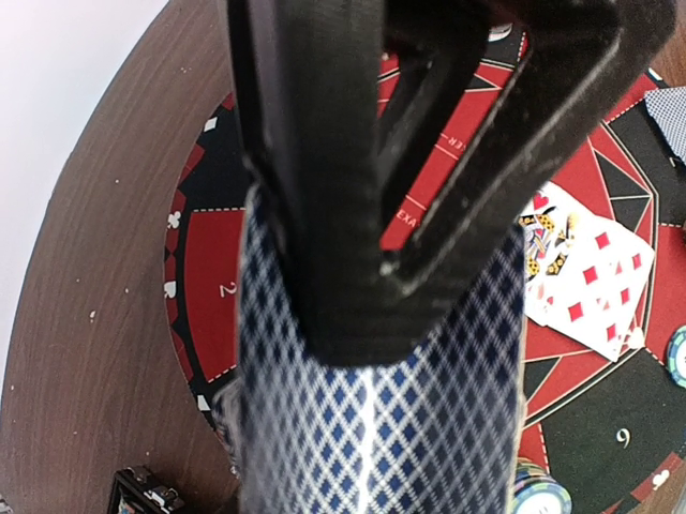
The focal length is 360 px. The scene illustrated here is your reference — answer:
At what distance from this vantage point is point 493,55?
0.826ft

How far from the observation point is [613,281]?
0.193 meters

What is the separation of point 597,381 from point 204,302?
0.282 m

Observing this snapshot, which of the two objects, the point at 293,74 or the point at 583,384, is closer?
the point at 293,74

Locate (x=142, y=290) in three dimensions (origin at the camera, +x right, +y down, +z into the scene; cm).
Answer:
(-18.2, 2.0, 27.4)

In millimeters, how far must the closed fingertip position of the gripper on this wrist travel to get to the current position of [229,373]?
173

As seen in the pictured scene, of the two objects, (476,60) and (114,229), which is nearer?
(476,60)

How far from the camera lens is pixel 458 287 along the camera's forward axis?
5.3 cm

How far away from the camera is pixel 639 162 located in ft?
0.686

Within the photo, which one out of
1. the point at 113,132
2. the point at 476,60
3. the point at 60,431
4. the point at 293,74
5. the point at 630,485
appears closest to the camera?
the point at 293,74

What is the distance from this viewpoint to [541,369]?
0.199 m

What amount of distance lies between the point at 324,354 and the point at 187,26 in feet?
1.586

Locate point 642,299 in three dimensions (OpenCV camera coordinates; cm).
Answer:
(19.7, 2.2, 19.1)

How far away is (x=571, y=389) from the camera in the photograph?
0.629 ft

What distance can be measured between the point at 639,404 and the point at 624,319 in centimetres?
6.1

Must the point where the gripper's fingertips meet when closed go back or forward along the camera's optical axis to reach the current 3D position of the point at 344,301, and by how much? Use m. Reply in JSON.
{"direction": "back", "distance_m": 0.046}

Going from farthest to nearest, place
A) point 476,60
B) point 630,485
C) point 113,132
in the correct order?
point 113,132 → point 630,485 → point 476,60

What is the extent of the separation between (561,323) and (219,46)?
409 mm

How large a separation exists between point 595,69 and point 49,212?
1.675ft

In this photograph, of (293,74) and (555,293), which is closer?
(293,74)

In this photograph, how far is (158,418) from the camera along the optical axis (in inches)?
9.72

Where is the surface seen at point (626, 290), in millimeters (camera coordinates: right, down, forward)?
(179, 15, 189)

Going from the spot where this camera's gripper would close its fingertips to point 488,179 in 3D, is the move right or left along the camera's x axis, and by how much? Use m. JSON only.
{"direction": "right", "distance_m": 0.018}

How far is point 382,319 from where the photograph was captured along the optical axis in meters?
0.051

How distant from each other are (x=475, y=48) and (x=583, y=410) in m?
0.219

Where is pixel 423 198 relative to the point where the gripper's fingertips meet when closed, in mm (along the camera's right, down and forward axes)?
(47, -99, 144)

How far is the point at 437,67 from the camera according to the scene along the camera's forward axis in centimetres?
7.0
